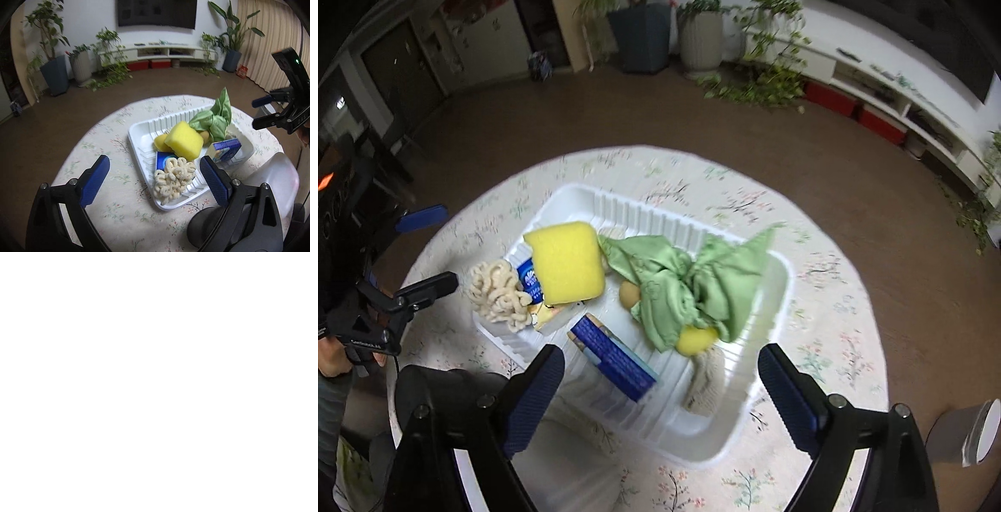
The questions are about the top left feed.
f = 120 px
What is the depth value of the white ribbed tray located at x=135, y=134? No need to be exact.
Close to 0.27 meters.
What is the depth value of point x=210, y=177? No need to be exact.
Close to 0.08 meters.
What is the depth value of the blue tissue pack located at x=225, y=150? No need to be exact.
Close to 0.20 meters.
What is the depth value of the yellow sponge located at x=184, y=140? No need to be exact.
Close to 0.20 meters.
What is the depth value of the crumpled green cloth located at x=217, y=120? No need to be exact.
Close to 0.24 meters.
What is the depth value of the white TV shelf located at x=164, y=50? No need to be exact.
Close to 1.64 meters.
